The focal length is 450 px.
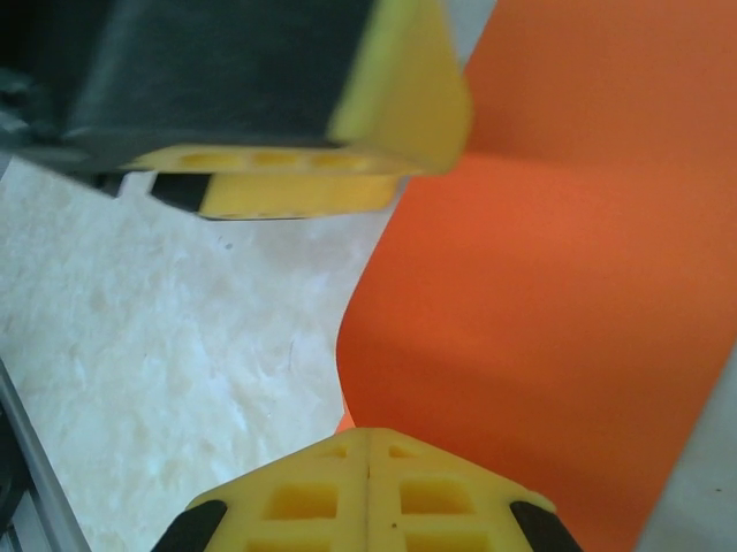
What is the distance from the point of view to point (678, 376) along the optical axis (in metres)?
0.113

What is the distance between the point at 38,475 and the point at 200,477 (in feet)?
0.519

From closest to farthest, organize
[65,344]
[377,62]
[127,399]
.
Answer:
[377,62] < [127,399] < [65,344]

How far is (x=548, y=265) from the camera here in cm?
13.1

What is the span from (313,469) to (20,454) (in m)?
0.332

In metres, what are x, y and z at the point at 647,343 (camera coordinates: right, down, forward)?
(0.073, 0.016, 0.117)

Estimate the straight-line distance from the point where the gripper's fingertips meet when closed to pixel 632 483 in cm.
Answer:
7.2

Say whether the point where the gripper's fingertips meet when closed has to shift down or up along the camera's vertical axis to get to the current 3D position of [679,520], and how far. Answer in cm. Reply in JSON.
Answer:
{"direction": "down", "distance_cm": 2.4}

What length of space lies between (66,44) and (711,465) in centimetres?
15.5

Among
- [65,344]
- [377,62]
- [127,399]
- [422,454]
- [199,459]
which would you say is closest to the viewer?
[377,62]

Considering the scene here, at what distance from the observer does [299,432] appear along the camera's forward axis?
181mm

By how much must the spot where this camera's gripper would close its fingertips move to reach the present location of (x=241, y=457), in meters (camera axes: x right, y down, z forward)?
(-0.056, 0.041, 0.101)

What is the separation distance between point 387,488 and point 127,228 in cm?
29.8

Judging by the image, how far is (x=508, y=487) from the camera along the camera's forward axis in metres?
0.066

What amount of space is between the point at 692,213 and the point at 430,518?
0.108m

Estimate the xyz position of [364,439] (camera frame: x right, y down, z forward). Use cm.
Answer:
(-0.1, 2.9, 8.4)

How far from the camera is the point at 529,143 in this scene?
0.139 meters

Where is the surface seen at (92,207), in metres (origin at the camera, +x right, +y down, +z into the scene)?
(-0.212, -0.056, 0.343)

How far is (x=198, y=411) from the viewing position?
0.710ft

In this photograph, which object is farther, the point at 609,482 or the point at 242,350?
the point at 242,350

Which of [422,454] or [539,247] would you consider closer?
[422,454]

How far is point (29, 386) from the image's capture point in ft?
1.057

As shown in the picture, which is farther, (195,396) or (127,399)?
(127,399)

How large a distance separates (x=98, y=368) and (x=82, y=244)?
112 millimetres

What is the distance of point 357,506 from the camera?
0.204 ft

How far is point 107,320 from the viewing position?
28.7 centimetres

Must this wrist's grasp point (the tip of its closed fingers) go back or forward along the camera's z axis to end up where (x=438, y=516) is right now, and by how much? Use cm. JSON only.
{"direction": "back", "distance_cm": 3.3}
